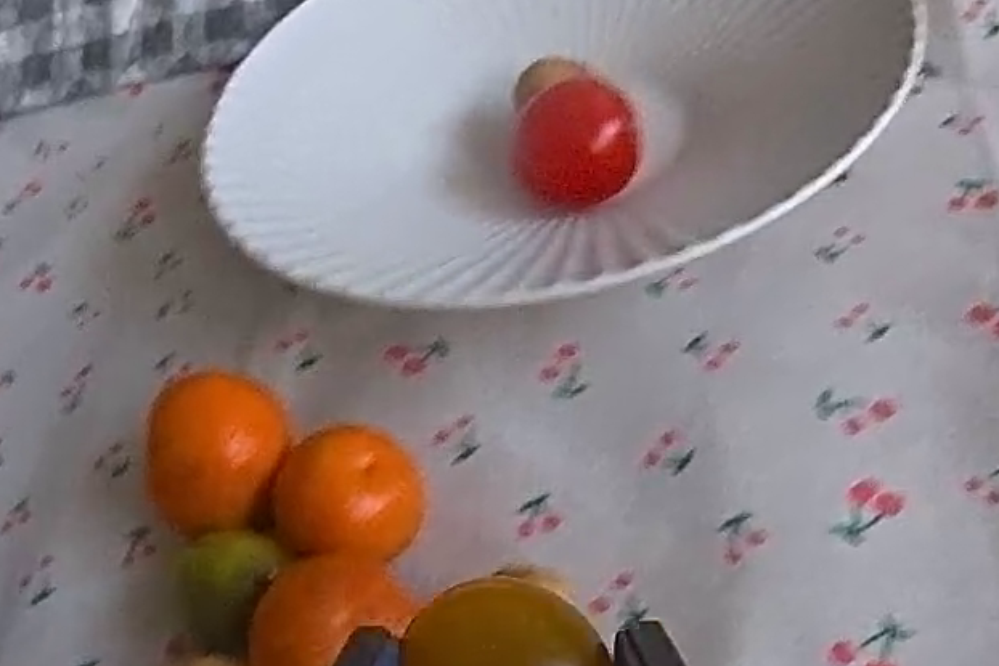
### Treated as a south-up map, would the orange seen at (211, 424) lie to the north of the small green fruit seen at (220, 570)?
No

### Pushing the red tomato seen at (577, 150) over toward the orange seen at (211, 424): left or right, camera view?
Left

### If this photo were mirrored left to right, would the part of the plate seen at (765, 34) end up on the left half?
Yes

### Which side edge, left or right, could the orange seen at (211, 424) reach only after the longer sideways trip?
Right

